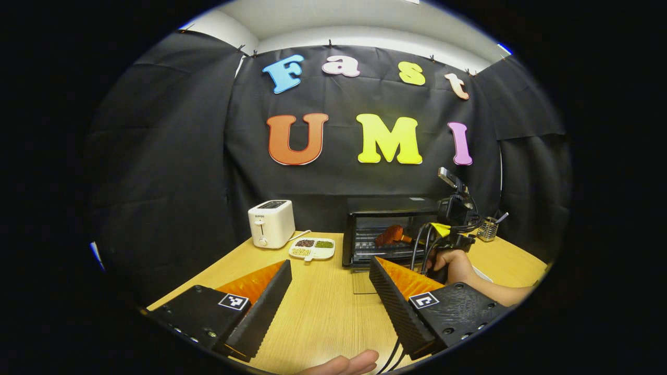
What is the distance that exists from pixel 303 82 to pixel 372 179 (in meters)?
0.734

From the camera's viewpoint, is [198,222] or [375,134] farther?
[375,134]

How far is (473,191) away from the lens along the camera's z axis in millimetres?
758

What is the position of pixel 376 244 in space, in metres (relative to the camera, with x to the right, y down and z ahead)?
(0.154, 0.208, 0.527)

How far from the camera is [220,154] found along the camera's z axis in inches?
27.00

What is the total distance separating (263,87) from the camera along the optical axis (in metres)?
0.732

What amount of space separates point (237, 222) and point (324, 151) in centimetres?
64.8

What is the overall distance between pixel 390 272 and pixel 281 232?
51.2 centimetres

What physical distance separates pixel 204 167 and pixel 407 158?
101.1 centimetres

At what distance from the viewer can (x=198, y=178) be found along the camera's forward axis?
22.71 inches

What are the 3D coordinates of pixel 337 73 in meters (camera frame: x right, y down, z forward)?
(0.035, -0.781, 0.749)

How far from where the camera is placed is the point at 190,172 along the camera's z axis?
53.2 cm

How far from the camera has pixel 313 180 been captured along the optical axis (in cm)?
80.7

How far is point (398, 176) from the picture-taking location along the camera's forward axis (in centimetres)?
79.6

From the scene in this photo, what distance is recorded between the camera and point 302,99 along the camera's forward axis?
0.766 metres

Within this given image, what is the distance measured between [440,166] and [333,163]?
0.586 meters

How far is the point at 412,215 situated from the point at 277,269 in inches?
15.16

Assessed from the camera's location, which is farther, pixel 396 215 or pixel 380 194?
pixel 380 194

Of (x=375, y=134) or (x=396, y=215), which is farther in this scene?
(x=375, y=134)

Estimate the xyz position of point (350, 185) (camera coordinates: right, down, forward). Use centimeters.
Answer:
(9.3, -2.8, 80.9)

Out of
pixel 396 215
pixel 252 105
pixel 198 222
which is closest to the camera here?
pixel 396 215

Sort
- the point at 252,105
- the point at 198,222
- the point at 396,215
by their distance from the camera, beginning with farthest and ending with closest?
the point at 252,105
the point at 198,222
the point at 396,215

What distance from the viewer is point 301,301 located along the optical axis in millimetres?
304
